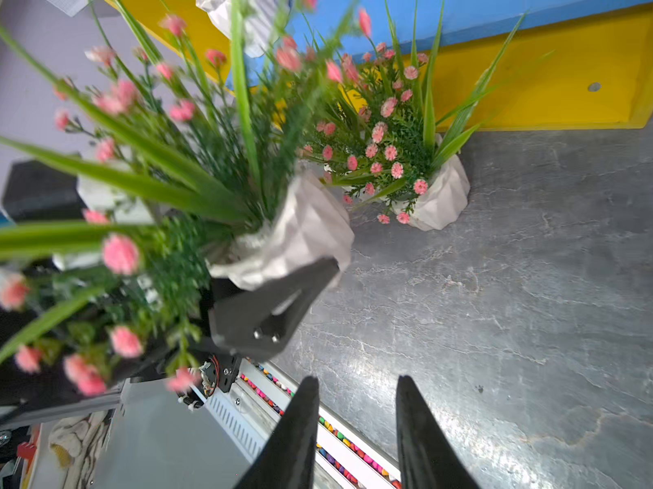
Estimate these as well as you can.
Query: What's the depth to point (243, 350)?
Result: Along the camera's viewing axis, point (243, 350) is 17.5 cm out.
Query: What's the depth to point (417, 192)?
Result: Along the camera's viewing axis, point (417, 192) is 20.5 cm out.
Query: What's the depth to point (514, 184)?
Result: Along the camera's viewing axis, point (514, 184) is 27.7 cm out.
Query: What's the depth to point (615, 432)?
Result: Along the camera's viewing axis, point (615, 432) is 19.9 cm out.
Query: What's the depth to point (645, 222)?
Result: Along the camera's viewing axis, point (645, 222) is 20.7 cm out.
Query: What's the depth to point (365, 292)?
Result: Along the camera's viewing axis, point (365, 292) is 36.6 cm out.
